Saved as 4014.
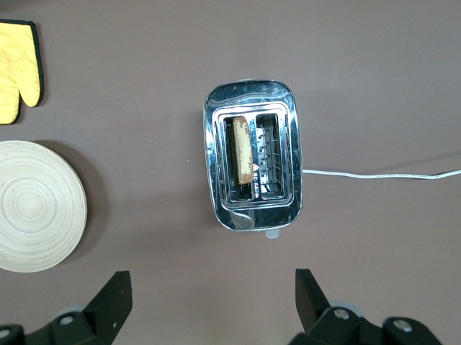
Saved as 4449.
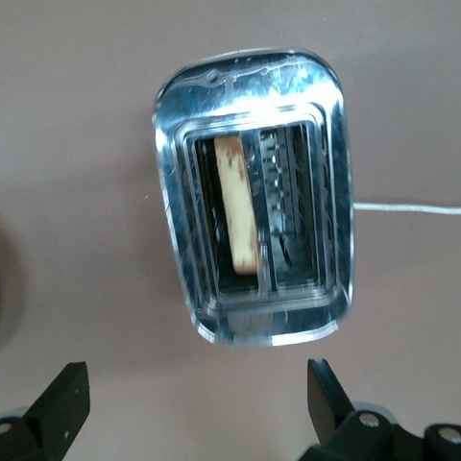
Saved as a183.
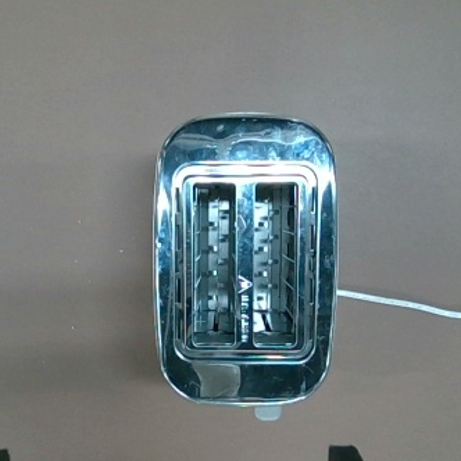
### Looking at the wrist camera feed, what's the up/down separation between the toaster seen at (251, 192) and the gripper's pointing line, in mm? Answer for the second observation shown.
up 75

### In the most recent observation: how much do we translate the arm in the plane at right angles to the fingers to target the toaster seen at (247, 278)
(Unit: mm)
right 49, then up 12

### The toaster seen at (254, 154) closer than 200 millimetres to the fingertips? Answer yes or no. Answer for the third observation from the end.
no

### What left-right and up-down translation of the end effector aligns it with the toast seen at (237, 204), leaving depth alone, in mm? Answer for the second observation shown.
right 23, then up 66

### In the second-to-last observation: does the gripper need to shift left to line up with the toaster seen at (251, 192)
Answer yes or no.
no

